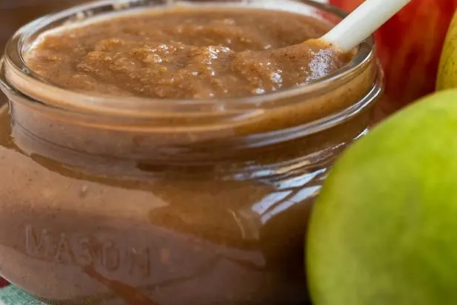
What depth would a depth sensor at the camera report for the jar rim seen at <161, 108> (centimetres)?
approximately 36.1 centimetres
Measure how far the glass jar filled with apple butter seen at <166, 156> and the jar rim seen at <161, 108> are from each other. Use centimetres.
approximately 0.9 centimetres
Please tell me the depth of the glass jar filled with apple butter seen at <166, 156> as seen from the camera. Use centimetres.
approximately 36.3 centimetres
